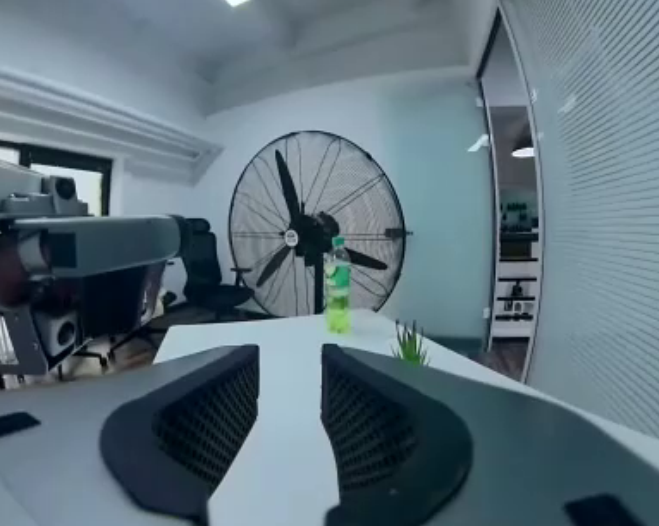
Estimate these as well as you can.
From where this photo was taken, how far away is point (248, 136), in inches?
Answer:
About 99.9 in from the camera.
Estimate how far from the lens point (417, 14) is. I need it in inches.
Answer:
Looks like 73.2 in.
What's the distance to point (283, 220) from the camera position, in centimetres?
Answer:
Somewhere near 102.1 cm.
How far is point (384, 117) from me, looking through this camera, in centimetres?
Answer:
Close to 209.5 cm.
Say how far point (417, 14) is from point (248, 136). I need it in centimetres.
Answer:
Estimated: 223.7 cm.
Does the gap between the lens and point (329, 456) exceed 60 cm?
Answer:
No
